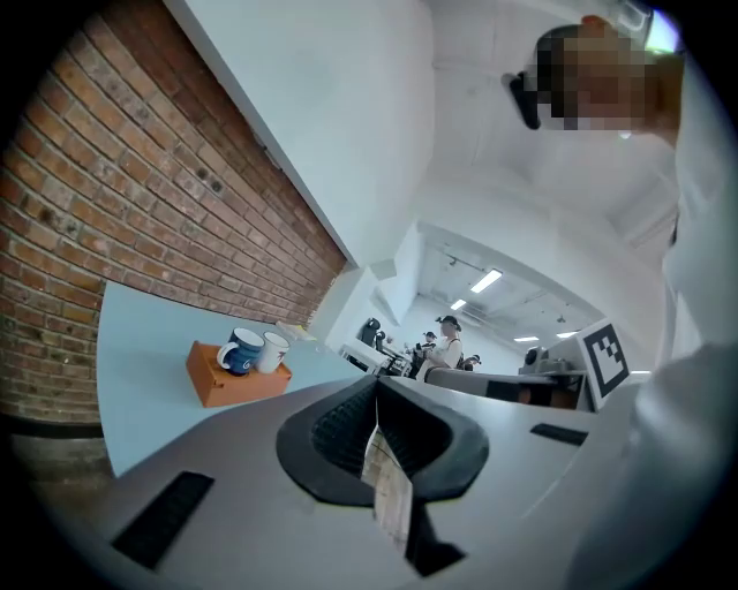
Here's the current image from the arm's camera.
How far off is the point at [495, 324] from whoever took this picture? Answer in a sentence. Seen from the camera, the point at [495, 324] lies at a depth of 16.4 feet.
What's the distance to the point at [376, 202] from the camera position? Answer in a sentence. The photo places the point at [376, 202] at a depth of 3.7 feet.
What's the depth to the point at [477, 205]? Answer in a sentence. The point at [477, 205] is at a depth of 4.7 feet.
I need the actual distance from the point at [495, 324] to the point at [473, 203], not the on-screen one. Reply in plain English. Straight-line distance, the point at [495, 324] to the point at [473, 203]: 16.6 feet.
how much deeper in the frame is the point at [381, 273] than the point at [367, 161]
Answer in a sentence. Compared with the point at [367, 161], the point at [381, 273] is farther from the lens by 2.5 feet.
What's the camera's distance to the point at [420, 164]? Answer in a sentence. The camera is separated from the point at [420, 164] by 4.8 feet.
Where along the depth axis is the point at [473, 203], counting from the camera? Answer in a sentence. Seen from the camera, the point at [473, 203] lies at a depth of 4.7 feet.
